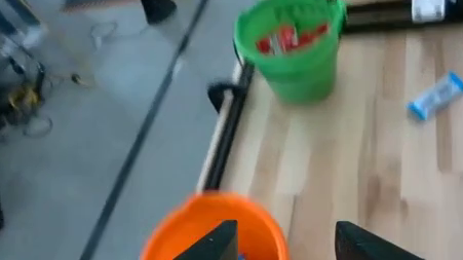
Operator: Could you work out how far sideways the hand needs to shift to line up with the orange bucket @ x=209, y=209?
(a) left: 66 millimetres (b) right: 66 millimetres
Robot: (a) left: 66 millimetres
Operator: Going 500 millimetres along the direction the fingers point: short of the orange bucket still?
(a) Yes (b) No
Robot: (b) No
